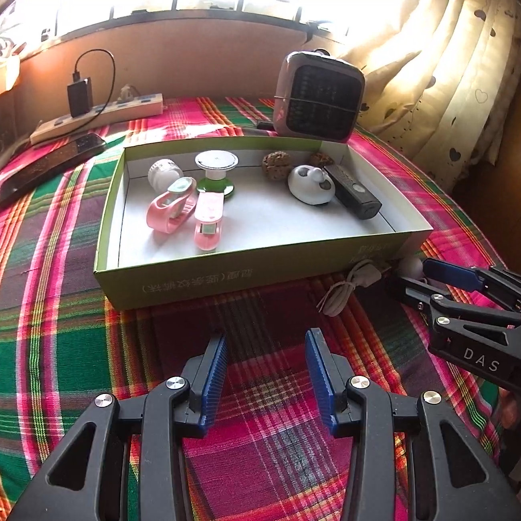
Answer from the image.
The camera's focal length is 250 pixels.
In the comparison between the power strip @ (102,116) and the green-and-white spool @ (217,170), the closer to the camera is the green-and-white spool.
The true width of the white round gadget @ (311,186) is 4.4 centimeters.
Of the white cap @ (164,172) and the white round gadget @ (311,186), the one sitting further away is the white round gadget.
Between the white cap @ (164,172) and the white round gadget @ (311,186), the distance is 12.4 centimeters.
